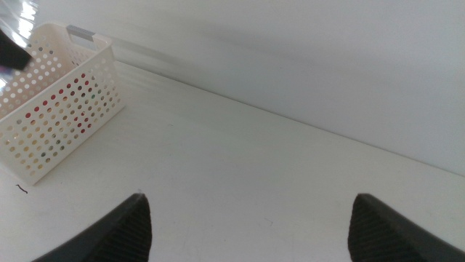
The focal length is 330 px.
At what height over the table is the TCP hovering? The drop is 345 mm.
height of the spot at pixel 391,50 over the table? Its height is 194 mm.
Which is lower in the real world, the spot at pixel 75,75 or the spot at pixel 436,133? The spot at pixel 436,133 is lower.
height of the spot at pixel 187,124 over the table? Its height is 0 mm.
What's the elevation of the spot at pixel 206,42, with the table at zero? Its height is 115 mm.
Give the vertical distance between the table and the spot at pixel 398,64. It's 175 mm up.
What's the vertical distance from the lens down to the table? The camera is at 453 mm.
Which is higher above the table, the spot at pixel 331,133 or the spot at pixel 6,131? The spot at pixel 6,131 is higher.
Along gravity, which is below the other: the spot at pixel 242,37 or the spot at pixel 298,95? The spot at pixel 298,95 is lower.
